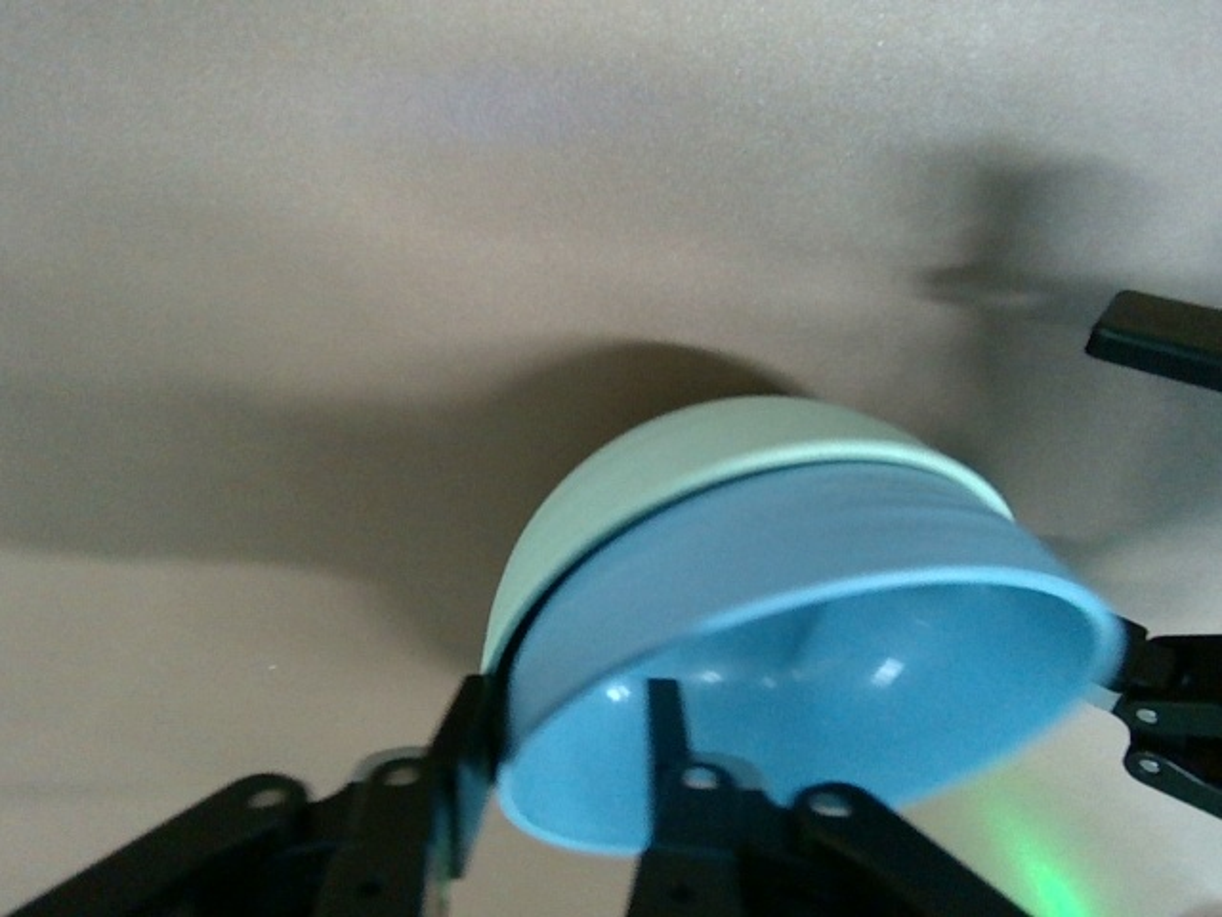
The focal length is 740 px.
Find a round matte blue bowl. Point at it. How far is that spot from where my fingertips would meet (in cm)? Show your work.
Where the fingertips would meet: pixel (570, 746), depth ≈ 16.4 cm
Round matte blue bowl: pixel (854, 621), depth ≈ 19.8 cm
Ahead = object depth - fingertip depth = 19.8 - 16.4 = 3.4 cm
Right of the fingertips ≈ 7.4 cm
Down from the fingertips ≈ -2.1 cm
Straight-line distance = √(ahead² + right² + down²) = √(3.4² + 7.4² + (-2.1)²) = 8.4 cm
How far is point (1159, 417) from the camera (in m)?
0.224
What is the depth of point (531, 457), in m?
0.195
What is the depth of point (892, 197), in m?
0.170
